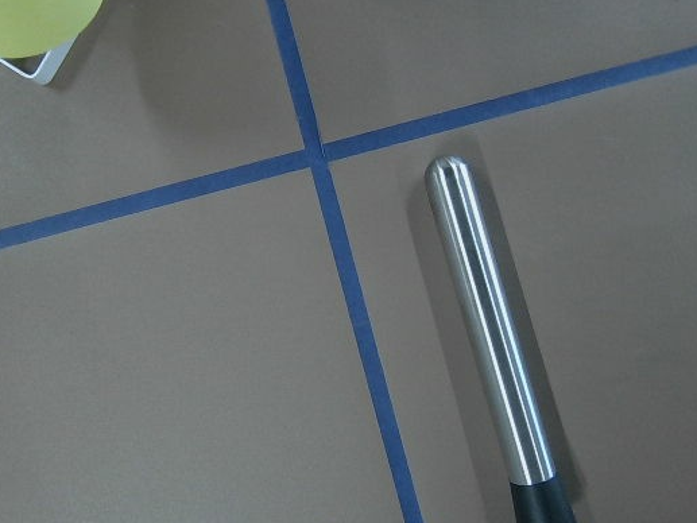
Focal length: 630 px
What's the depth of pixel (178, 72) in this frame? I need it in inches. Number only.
13.2
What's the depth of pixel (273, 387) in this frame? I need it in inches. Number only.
13.3
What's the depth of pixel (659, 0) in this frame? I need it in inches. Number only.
13.1
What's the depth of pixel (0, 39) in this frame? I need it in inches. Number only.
9.6
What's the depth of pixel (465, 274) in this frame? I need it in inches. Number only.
12.6
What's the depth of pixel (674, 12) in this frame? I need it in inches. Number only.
13.1
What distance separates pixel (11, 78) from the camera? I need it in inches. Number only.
13.2
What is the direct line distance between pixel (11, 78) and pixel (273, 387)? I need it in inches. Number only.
8.4
